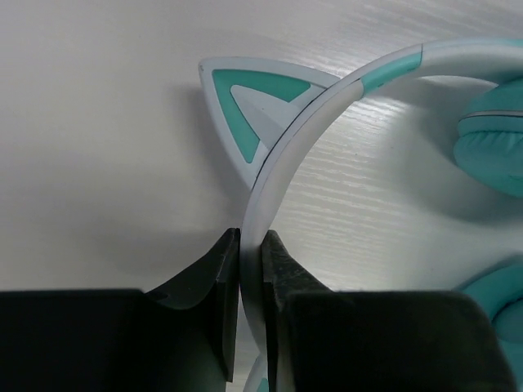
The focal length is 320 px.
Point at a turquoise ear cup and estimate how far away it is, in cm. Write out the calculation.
Location: (489, 146)
Endpoints: (488, 91), (488, 185)
Apparent span = 185 - 91 = 94 px
True span ≈ 4.0 cm
Depth = focal length * true span / apparent span = 320 * 4.0 / 94 = 13.6 cm
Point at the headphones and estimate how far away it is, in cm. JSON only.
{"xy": [271, 108], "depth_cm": 12.2}
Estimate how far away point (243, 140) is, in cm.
12.3
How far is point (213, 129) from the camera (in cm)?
15.0
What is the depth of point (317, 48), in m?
0.148
